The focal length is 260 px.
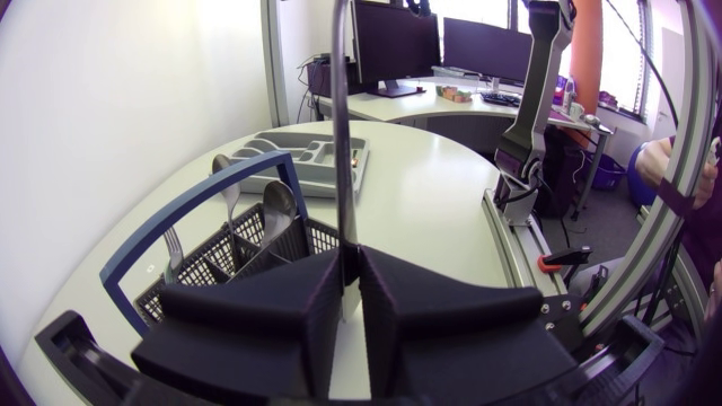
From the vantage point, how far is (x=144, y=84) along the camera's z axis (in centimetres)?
53.4

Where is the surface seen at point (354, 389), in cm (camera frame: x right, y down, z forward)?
(0.5, 22.7, 21.5)

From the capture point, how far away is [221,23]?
0.811 m

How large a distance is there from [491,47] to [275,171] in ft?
5.460

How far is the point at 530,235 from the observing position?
0.345 m

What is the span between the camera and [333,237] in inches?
11.23

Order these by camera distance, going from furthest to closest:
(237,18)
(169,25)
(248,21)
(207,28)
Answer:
(248,21) > (237,18) > (207,28) > (169,25)

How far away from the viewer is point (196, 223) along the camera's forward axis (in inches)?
18.66

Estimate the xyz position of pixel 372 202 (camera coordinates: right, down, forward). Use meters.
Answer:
(0.046, 0.038, 0.524)

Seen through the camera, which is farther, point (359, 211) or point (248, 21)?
point (248, 21)

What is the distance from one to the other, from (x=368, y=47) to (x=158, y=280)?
4.208 ft

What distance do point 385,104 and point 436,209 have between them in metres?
0.885

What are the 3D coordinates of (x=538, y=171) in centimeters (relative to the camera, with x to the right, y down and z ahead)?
(31.4, -2.0, 34.3)

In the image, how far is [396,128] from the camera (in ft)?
3.016

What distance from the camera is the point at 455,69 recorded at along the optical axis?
55.61 inches

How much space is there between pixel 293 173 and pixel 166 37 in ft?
2.530

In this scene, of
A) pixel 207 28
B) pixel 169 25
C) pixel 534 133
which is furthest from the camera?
pixel 207 28

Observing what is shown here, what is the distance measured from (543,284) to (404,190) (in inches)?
13.99

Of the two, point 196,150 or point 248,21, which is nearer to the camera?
point 196,150

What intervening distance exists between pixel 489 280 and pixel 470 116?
2167 mm

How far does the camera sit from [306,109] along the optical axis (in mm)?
1606

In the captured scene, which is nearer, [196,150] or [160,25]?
[160,25]

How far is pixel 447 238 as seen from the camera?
41.8 cm
